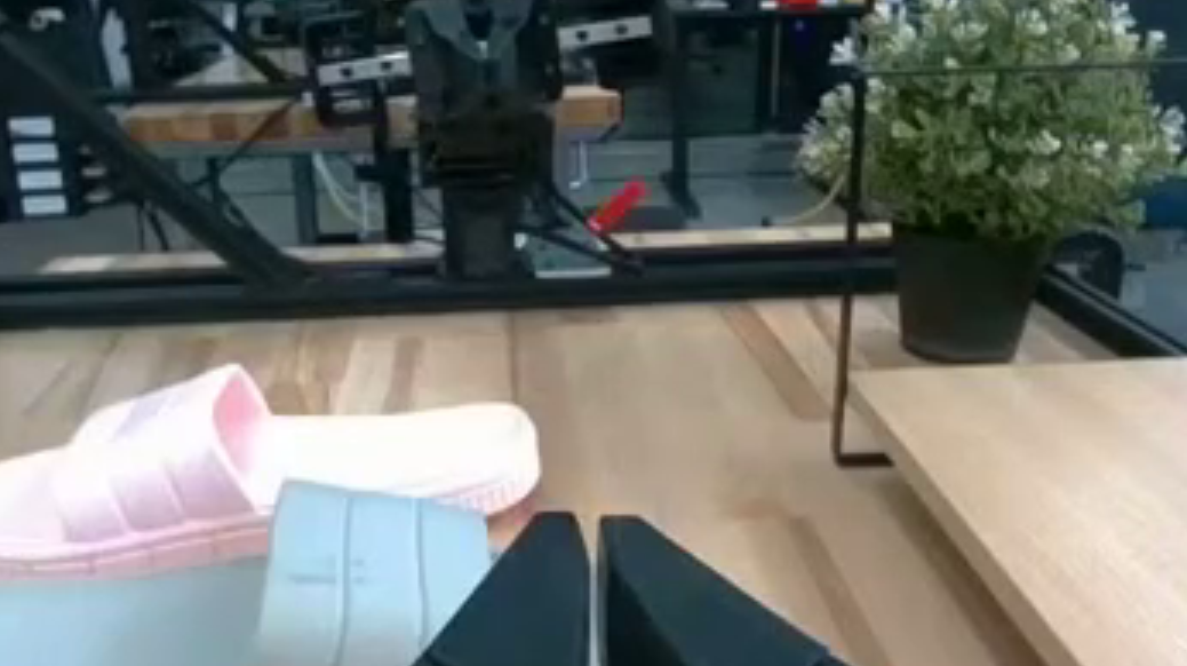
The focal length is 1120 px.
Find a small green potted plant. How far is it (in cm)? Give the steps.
Pixel: (1013, 156)
Edges: (872, 13), (1074, 233)
Size in the image = sqrt((1074 - 872)^2 + (233 - 13)^2) = 299 px
Actual size ≈ 16.0 cm
Depth = focal length * actual size / size in the image = 1120 * 16.0 / 299 = 59.9 cm
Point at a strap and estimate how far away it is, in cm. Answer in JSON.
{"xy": [382, 557], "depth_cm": 35.9}
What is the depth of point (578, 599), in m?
0.085
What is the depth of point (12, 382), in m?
0.683
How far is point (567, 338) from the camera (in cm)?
72.9
